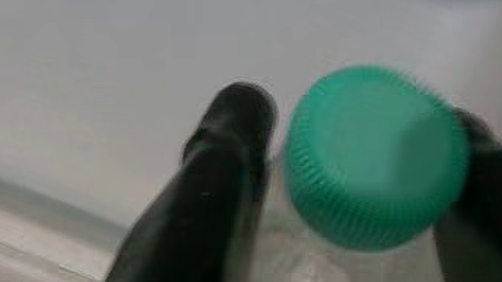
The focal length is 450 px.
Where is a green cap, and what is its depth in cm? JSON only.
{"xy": [376, 156], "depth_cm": 7.5}
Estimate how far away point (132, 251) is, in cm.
6.1
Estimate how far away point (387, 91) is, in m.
0.077
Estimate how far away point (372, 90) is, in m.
0.078
